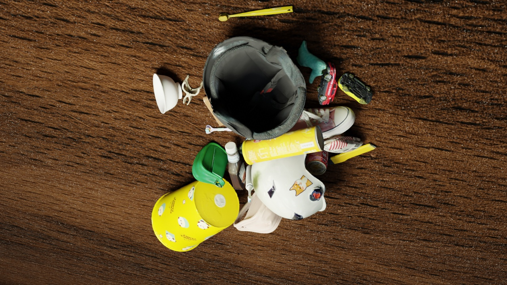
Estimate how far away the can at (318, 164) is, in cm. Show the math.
Edge pixels: (317, 152), (317, 175)
Real size parallel to the image plane ≈ 7.2 cm
Size in pixels = 175 - 152 = 23 px
Focal length ≈ 360 px
Distance = focal length × real size / size in pixels = 360 × 7.2 / 23 = 112.7 cm
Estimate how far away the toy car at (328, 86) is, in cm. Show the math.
Edge pixels: (333, 64), (321, 105)
Real size parallel to the image plane ≈ 11.2 cm
Size in pixels = √((333 - 321)² + (105 - 64)²) = 43 px
Distance = focal length × real size / size in pixels = 360 × 11.2 / 43 = 93.8 cm
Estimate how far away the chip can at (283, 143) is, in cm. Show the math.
Edge pixels: (242, 154), (323, 138)
Real size parallel to the image plane ≈ 22.2 cm
Size in pixels = √((323 - 242)² + (154 - 138)²) = 83 px
Distance = focal length × real size / size in pixels = 360 × 22.2 / 83 = 96.3 cm
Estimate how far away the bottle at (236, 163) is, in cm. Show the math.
Edge pixels: (233, 141), (239, 190)
Real size parallel to the image plane ≈ 16.2 cm
Size in pixels = √((239 - 233)² + (190 - 141)²) = 49 px
Distance = focal length × real size / size in pixels = 360 × 16.2 / 49 = 119.0 cm
